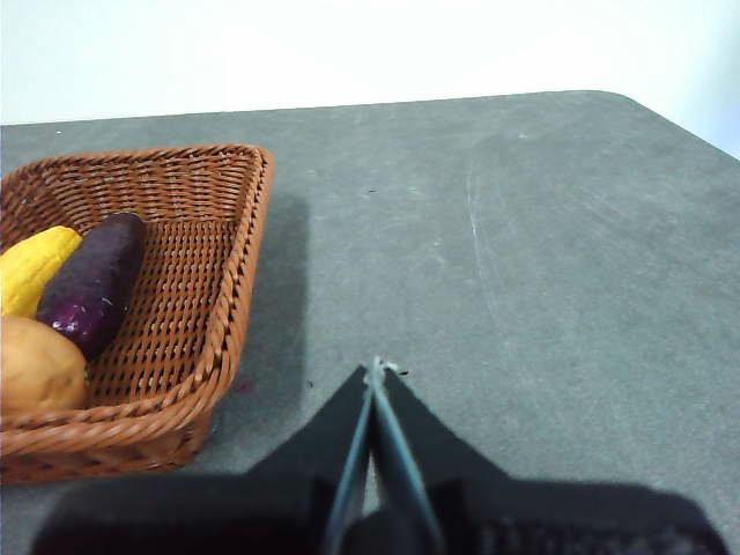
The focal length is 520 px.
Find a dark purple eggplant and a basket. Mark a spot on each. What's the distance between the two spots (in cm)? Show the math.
Dark purple eggplant: at (83, 303), depth ≈ 28.2 cm
Basket: at (160, 378), depth ≈ 29.2 cm
Gap across the image ≈ 5.6 cm
Depth gap = 29.2 - 28.2 = 1.0 cm
Distance = sqrt(gap across the image^2 + depth gap^2) = sqrt(5.6^2 + 1.0^2) = 5.7 cm
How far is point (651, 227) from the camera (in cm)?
42.4
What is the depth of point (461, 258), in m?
0.40
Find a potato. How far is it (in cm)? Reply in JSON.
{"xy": [42, 369], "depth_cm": 22.5}
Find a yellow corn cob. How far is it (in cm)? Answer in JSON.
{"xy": [35, 259], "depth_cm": 31.7}
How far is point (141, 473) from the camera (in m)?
0.24
